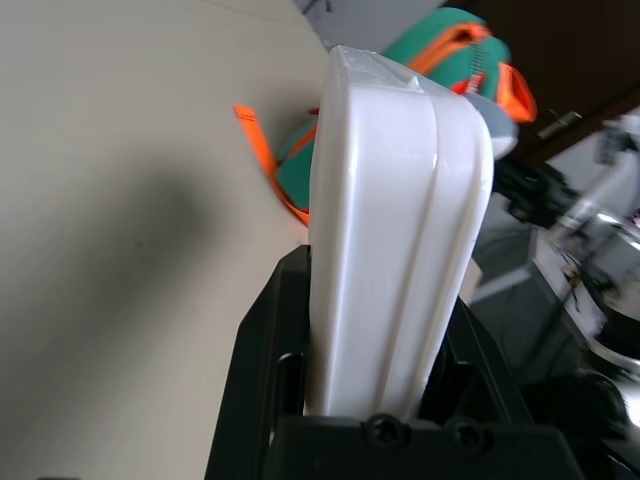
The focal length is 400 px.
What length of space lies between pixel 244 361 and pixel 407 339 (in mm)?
34

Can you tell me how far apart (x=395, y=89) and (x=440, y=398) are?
0.069 meters

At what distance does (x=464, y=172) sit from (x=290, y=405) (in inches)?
2.34

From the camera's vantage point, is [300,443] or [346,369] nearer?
[300,443]

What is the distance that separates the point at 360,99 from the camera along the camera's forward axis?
68 mm

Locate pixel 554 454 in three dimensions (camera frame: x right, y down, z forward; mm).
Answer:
(37, 33, 61)

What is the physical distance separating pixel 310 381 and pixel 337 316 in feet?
0.069

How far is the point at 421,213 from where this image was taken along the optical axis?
69 millimetres

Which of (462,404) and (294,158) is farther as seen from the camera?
(294,158)

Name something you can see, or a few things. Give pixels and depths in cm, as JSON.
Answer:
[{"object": "pencil case", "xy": [401, 201], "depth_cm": 6.8}]

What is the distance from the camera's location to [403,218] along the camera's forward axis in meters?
0.069

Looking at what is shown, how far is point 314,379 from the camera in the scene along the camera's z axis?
0.285ft

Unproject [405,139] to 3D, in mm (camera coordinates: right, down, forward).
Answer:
(14, -17, 67)

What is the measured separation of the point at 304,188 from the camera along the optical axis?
15.94 inches

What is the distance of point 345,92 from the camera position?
0.069 metres

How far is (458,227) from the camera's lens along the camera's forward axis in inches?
2.79

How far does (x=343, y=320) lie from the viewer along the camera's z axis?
0.078 meters

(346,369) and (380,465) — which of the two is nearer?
(380,465)
